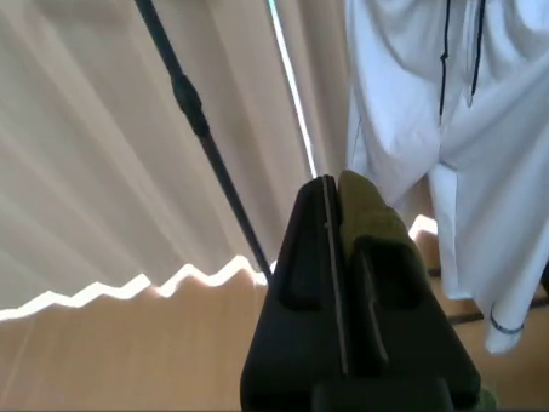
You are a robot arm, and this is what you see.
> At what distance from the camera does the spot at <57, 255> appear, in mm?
The spot at <57, 255> lies at roughly 1277 millimeters from the camera.
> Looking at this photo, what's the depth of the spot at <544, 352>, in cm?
The spot at <544, 352> is at a depth of 95.8 centimeters.
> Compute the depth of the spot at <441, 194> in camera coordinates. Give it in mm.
The spot at <441, 194> sits 787 millimeters from the camera.
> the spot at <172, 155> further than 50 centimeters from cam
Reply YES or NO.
YES
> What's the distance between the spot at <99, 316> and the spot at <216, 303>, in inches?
A string stretched from the spot at <99, 316> to the spot at <216, 303> would measure 17.3 inches.
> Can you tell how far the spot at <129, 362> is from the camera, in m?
The range from the camera to the spot at <129, 362> is 1.316 meters.
